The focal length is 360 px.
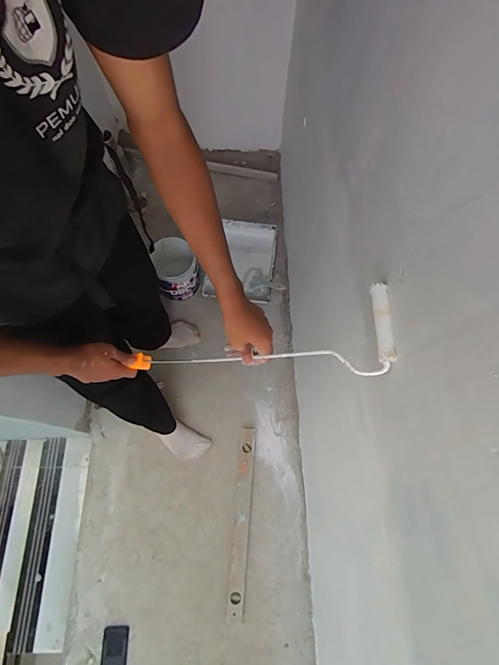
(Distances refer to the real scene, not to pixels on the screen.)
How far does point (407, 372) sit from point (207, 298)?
1.15 meters

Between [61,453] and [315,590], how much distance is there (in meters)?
1.13

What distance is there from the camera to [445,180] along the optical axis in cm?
37.2

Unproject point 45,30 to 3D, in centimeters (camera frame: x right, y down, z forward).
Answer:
(-14.5, -21.6, 25.7)

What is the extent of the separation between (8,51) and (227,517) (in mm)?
1405

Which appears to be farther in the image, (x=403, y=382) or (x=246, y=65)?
(x=246, y=65)

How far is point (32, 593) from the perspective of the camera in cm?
139.8

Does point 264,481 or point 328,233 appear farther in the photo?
point 264,481

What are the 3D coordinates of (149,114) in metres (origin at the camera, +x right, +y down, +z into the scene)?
(-0.111, -0.242, 0.401)

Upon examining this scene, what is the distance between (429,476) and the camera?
17.19 inches

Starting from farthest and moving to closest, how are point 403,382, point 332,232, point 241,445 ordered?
1. point 241,445
2. point 332,232
3. point 403,382

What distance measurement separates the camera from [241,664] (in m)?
1.12

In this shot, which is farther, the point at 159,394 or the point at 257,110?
the point at 257,110

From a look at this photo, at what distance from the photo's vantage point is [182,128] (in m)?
0.43

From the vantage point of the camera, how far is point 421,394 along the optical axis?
1.455ft

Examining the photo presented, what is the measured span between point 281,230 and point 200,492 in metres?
1.16

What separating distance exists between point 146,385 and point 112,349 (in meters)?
0.53

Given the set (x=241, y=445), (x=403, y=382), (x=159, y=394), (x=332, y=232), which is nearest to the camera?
(x=403, y=382)

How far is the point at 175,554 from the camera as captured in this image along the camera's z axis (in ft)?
4.15

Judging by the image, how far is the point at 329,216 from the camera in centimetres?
83.7

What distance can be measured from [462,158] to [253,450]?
118.4cm

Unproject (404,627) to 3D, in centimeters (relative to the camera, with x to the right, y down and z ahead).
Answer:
(21.4, 40.8, 49.8)

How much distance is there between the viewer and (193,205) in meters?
0.48
